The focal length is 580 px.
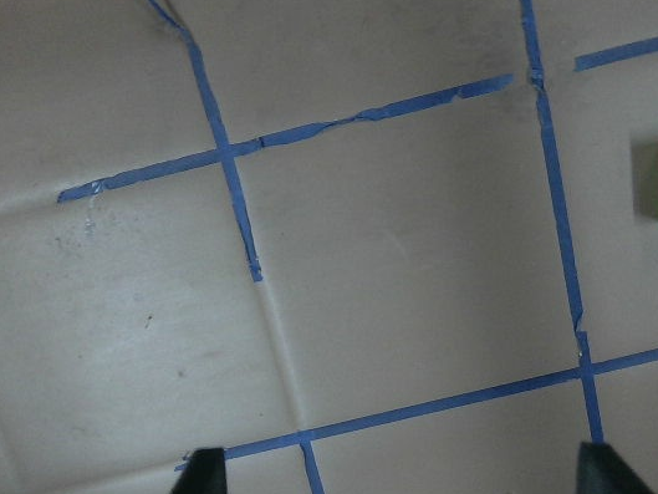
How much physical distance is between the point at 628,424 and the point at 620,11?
1.077 feet

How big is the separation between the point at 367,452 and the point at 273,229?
204 mm

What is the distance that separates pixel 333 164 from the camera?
1.439 ft

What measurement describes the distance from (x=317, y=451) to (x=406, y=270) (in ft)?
0.56

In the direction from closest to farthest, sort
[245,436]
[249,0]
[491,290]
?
[249,0], [491,290], [245,436]

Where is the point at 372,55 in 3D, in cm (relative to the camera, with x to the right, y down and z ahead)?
(3.2, -14.0, 42.2)

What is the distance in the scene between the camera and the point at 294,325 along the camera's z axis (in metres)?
0.47

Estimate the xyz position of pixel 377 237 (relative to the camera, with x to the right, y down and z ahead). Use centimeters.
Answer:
(3.8, -0.8, 44.8)

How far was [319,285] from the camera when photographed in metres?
0.46

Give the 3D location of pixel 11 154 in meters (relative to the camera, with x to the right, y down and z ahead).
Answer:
(-0.239, -0.069, 0.447)

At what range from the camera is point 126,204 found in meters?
0.45

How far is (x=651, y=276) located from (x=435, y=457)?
22.9cm

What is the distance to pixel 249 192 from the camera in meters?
0.45

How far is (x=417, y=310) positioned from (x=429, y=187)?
0.10m

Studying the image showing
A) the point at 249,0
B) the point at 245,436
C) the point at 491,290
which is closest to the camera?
the point at 249,0

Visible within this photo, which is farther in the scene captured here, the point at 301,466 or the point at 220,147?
the point at 301,466

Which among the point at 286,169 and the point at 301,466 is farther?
the point at 301,466

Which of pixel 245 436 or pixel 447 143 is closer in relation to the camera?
pixel 447 143

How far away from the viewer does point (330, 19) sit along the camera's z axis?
0.42 meters

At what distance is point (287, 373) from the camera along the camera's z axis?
18.68 inches

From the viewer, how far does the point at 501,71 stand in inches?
16.52

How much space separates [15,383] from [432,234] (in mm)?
361

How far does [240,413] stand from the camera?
483 mm
